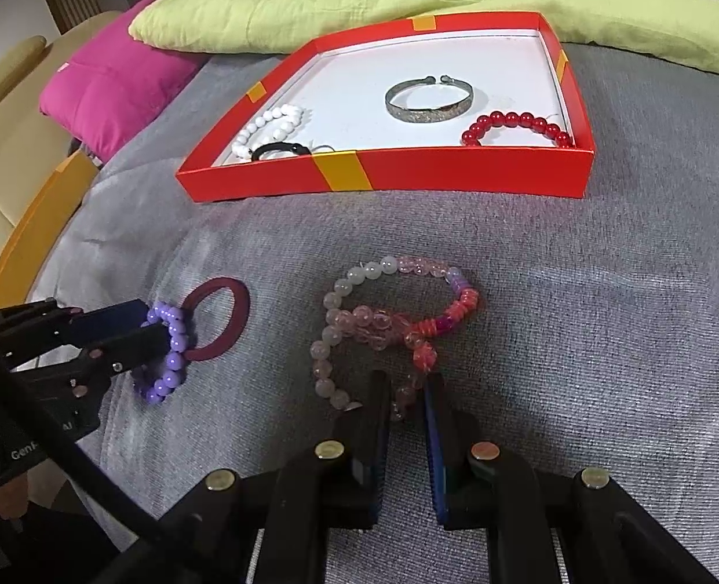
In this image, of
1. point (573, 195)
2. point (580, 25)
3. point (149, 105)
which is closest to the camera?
point (573, 195)

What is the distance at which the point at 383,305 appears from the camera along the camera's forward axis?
14.9cm

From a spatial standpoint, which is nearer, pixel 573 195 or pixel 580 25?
pixel 573 195

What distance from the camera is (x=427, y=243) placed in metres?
0.160

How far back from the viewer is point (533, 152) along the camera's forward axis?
5.32 inches

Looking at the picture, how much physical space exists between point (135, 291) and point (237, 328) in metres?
0.115

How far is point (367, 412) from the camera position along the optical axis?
94 millimetres

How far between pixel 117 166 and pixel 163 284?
33.3cm

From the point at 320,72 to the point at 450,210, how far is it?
0.261m

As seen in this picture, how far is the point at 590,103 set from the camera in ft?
0.624

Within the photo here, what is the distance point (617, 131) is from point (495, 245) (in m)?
0.136

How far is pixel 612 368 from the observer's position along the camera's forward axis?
0.339 feet

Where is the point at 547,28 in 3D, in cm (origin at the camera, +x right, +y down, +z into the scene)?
(15.9, -23.9, 22.0)

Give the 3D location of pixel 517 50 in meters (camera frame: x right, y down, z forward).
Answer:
(0.139, -0.228, 0.251)

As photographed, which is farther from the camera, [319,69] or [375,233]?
[319,69]

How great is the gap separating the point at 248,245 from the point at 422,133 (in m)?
0.125

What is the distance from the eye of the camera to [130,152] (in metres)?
0.405

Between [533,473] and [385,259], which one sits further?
[385,259]

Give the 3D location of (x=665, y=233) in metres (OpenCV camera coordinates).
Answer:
(0.146, -0.029, 0.123)

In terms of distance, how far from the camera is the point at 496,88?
0.216m

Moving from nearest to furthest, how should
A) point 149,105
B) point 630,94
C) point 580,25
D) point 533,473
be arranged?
point 533,473 → point 630,94 → point 580,25 → point 149,105

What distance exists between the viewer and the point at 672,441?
0.080 m

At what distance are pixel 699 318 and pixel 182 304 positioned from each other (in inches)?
10.28
